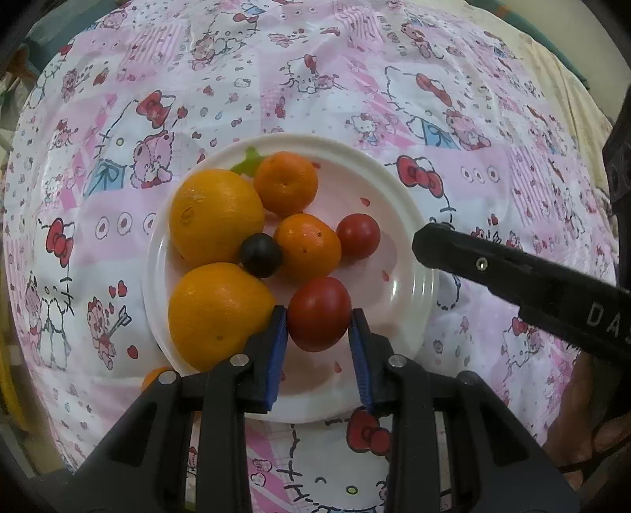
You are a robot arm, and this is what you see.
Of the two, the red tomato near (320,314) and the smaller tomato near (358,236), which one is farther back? smaller tomato
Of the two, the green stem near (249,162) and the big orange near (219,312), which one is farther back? green stem
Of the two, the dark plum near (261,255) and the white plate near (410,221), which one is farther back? white plate
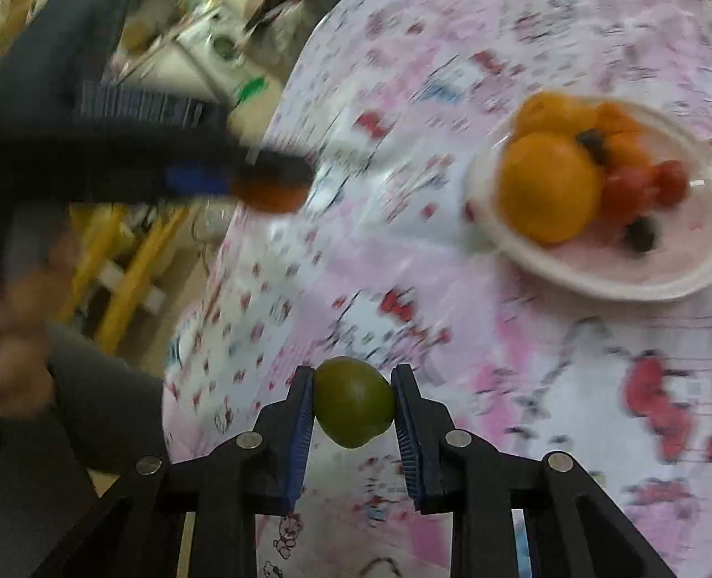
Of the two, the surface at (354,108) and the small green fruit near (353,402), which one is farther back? surface at (354,108)
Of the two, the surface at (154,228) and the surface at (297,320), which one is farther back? surface at (154,228)
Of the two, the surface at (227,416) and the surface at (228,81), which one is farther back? surface at (228,81)
